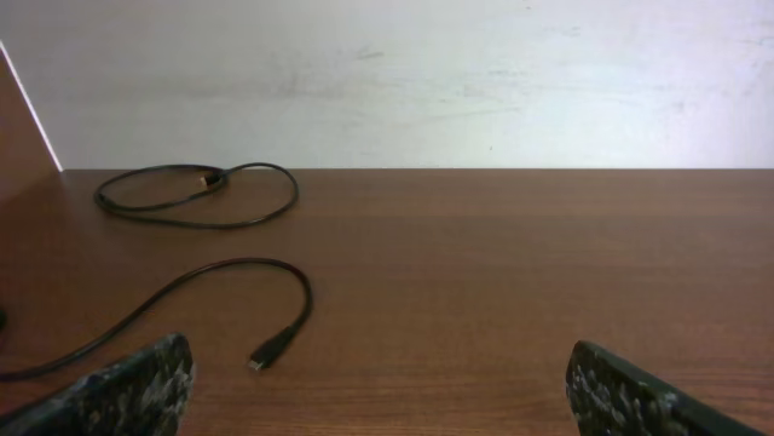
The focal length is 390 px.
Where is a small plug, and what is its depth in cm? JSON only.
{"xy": [272, 346], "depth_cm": 31.4}
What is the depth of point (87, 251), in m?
0.438
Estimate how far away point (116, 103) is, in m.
0.592
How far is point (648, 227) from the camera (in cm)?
46.7
